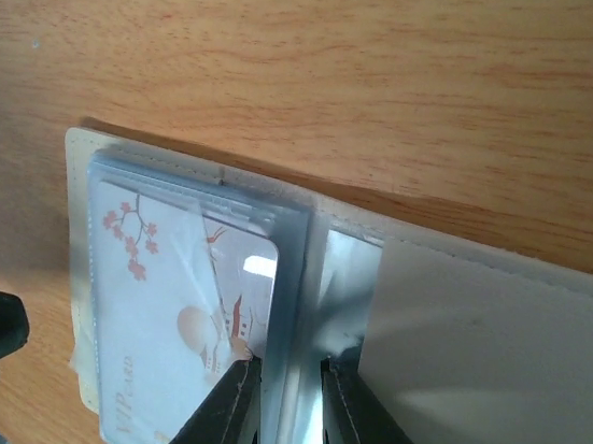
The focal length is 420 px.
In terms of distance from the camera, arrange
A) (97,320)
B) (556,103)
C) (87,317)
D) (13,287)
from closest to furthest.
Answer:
(556,103) → (97,320) → (87,317) → (13,287)

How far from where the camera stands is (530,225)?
71 millimetres

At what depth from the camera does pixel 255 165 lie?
97 millimetres

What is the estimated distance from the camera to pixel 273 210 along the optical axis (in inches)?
3.44

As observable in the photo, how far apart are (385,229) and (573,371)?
4.1 cm

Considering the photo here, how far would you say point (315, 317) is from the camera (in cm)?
9.4

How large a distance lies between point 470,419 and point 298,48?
81 millimetres

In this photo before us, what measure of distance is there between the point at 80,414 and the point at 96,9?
0.154 meters

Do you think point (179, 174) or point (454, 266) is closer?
point (454, 266)

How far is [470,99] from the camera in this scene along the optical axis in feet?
0.236

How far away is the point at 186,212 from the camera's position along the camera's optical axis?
0.307 ft

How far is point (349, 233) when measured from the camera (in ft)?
0.285

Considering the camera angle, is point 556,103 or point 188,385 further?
point 188,385

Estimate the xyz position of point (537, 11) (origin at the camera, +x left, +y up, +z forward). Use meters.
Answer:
(-0.036, 0.032, 0.065)

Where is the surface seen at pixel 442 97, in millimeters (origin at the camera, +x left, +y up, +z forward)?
(-25, 22, 74)

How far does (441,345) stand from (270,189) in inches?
1.90

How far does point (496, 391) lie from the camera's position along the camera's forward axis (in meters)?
0.078

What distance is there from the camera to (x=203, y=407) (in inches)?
2.73

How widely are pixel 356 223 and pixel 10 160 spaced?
5.39 inches

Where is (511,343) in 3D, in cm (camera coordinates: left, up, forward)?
(-3.9, -2.2, 7.6)

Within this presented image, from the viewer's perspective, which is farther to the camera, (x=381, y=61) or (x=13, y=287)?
(x=13, y=287)

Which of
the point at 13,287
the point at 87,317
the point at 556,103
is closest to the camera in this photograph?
the point at 556,103
